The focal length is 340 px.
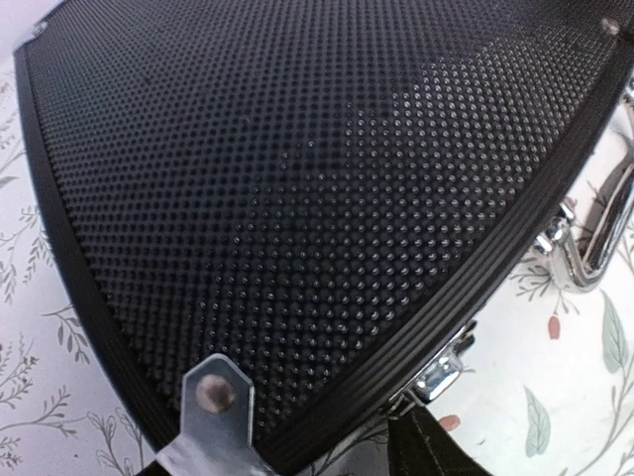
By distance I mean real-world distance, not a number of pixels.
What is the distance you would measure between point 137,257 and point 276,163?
3.0 cm

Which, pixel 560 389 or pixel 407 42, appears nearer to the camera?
pixel 407 42

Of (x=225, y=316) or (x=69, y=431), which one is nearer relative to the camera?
(x=225, y=316)

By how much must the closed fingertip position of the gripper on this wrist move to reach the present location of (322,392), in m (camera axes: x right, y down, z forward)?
(0.001, -0.030, -0.050)

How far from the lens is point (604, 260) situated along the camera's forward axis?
97 mm

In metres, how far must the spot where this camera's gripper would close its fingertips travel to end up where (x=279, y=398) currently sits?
0.057

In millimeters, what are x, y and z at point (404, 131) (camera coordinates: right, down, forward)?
(15, -17, 54)

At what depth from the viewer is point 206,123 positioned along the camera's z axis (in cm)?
6.2

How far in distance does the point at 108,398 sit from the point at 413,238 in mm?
129

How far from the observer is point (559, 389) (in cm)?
8.7

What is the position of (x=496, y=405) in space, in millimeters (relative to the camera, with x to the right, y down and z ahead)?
(60, 56, 89)

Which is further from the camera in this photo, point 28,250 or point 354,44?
point 28,250

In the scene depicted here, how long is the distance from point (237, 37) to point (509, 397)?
0.131 metres

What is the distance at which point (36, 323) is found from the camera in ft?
0.396

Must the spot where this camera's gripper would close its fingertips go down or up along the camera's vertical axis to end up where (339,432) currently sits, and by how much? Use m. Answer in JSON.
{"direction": "up", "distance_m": 0.024}

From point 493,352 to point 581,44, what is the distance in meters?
0.095

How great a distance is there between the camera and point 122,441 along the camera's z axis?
10.0cm

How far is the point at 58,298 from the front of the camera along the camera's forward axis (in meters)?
0.123

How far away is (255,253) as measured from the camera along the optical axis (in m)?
0.051

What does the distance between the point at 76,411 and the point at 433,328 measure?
0.146 metres

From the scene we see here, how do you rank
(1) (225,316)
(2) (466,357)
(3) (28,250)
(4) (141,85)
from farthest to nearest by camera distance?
(3) (28,250), (2) (466,357), (4) (141,85), (1) (225,316)

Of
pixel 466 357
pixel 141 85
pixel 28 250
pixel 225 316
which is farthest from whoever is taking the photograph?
pixel 28 250

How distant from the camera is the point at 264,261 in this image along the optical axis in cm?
5.1

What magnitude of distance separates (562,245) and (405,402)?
0.251ft

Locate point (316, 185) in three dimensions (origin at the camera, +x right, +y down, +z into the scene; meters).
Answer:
(0.000, -0.008, 0.053)

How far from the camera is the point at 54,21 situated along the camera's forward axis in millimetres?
98

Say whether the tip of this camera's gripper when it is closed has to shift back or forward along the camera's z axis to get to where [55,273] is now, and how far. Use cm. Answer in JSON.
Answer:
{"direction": "forward", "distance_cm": 3.4}
